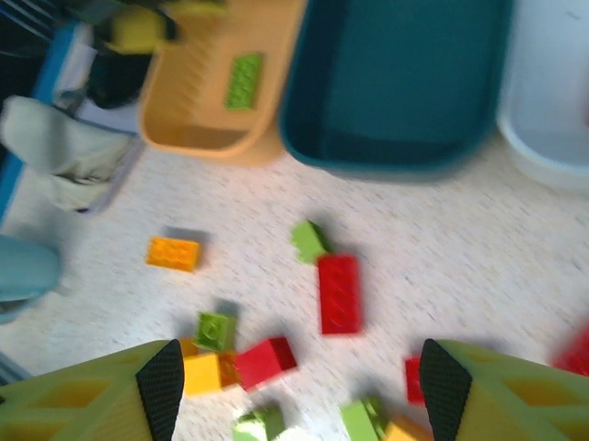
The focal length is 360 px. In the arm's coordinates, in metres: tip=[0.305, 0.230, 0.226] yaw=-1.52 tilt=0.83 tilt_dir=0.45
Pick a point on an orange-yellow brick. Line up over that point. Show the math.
Orange-yellow brick: at (168, 253)
Where the gripper would land: (409, 338)
Error right in the image: about -0.230 m
Error up in the image: about 0.086 m
Image right, in the arm's axes = (cos(yaw), sin(yaw)) = (cos(-1.52), sin(-1.52)) = (0.051, -0.999)
Image up, in the arm's axes = (-sin(yaw), cos(yaw)) = (0.999, 0.051)
Move = error right * image right + error up * image up = -0.230 * (0.051, -0.999) + 0.086 * (0.999, 0.051) = (0.074, 0.234) m
Goal = tip + move = (0.305, 0.230) + (0.074, 0.234) = (0.379, 0.464) m
Length of the move = sqrt(0.074^2 + 0.234^2) = 0.245 m
Lined up before moving (within 0.02 m)? 0.245 >= 0.02, so no
